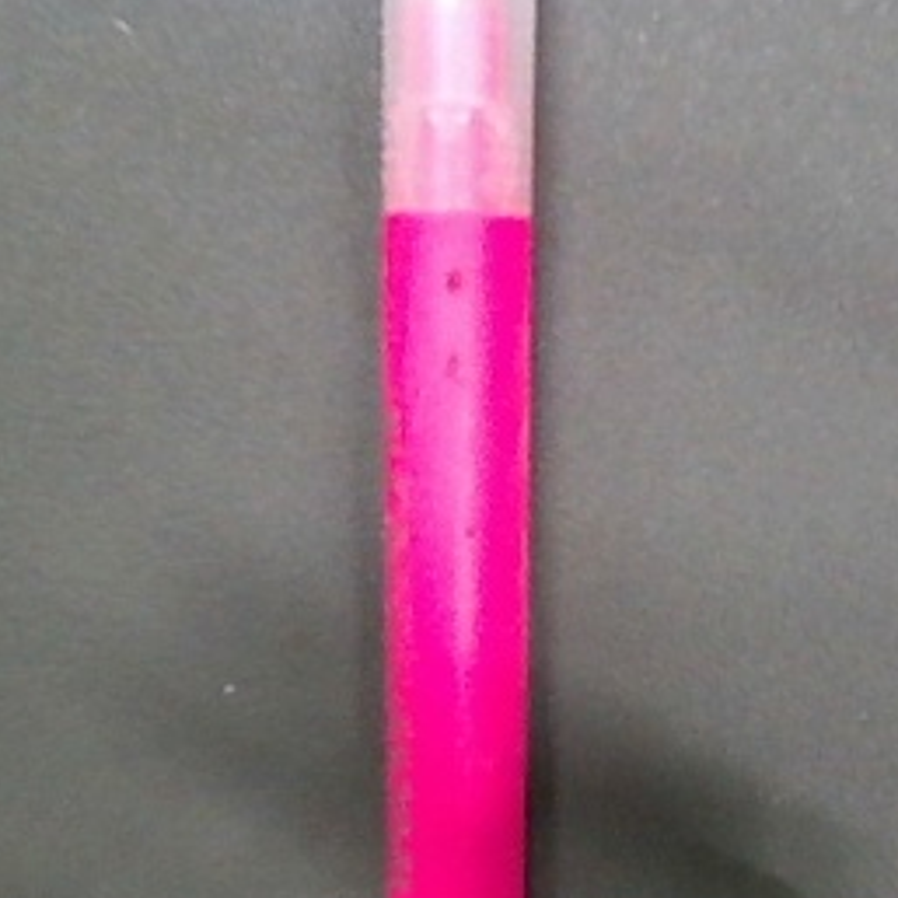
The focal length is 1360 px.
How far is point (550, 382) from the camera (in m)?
0.152
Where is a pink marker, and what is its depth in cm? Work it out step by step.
Location: (459, 623)
Edges: (386, 454), (532, 454)
Apparent size = 532 - 386 = 146 px
Actual size: about 1.6 cm
Distance = focal length * actual size / apparent size = 1360 * 1.6 / 146 = 14.9 cm
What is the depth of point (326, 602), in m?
0.159
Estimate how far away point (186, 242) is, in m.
0.151
